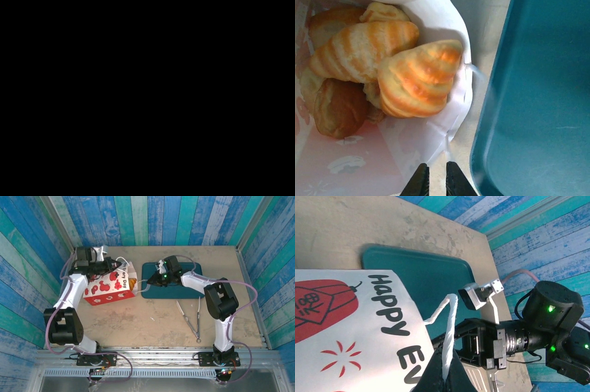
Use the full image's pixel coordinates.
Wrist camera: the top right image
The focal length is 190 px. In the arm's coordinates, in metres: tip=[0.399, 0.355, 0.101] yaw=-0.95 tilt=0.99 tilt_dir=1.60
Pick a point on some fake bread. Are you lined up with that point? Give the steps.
Fake bread: pixel (419, 80)
Spot straight below the gripper: (521, 149)
Error right in the picture ≈ -0.049 m
Error up in the picture ≈ 0.054 m
Picture right, in the arm's axes = (cos(yaw), sin(yaw)) = (cos(-0.95), sin(-0.95)) = (0.582, -0.813)
Picture up, in the arm's axes = (-sin(yaw), cos(yaw)) = (0.813, 0.582)
Move = error right × picture right + error up × picture up = -0.049 × (0.582, -0.813) + 0.054 × (0.813, 0.582) = (0.015, 0.071) m
Goal = tip + move = (0.399, 0.355) + (0.015, 0.071) = (0.414, 0.426) m
Length of the move = √(0.015² + 0.071²) = 0.073 m
Lined up (within 0.02 m)? 0.073 ≥ 0.02, so no
